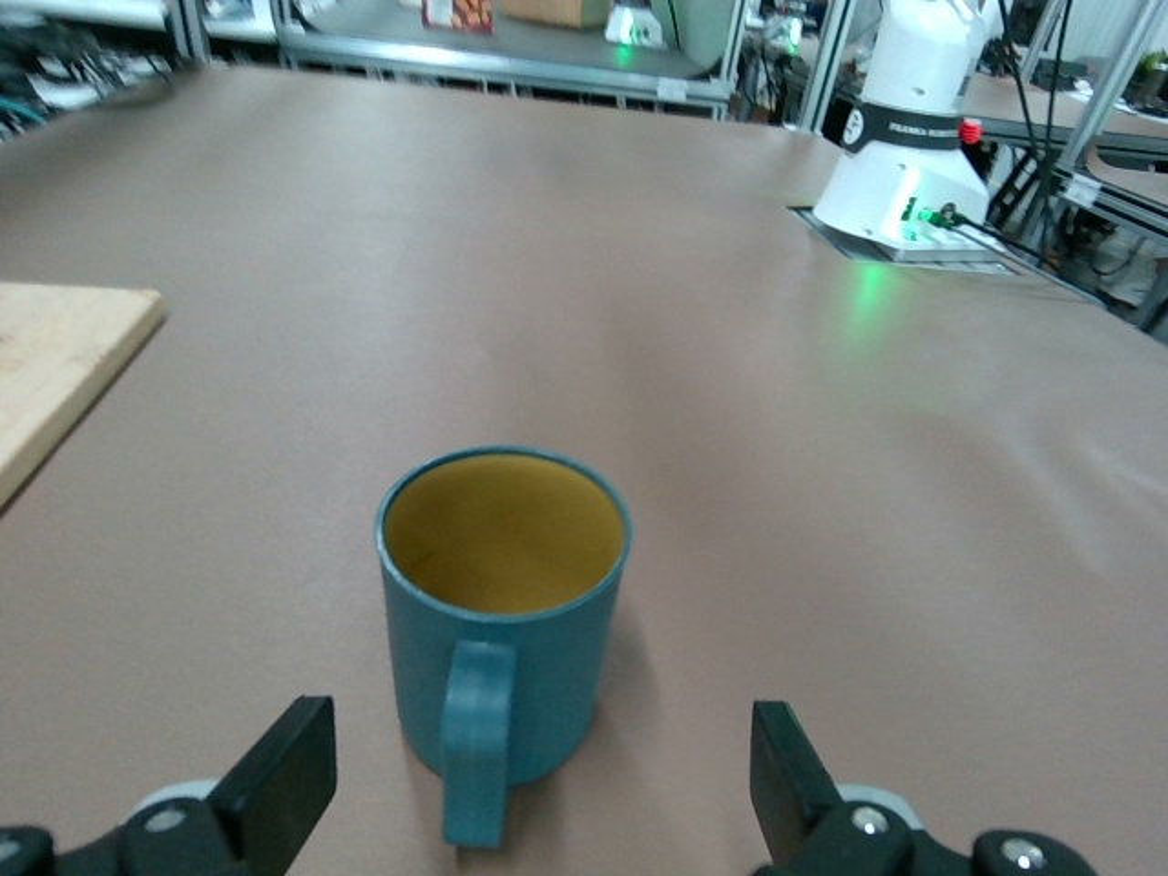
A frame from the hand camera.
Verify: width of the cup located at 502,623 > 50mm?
yes
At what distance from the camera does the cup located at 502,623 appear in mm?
196mm
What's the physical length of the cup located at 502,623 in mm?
119mm
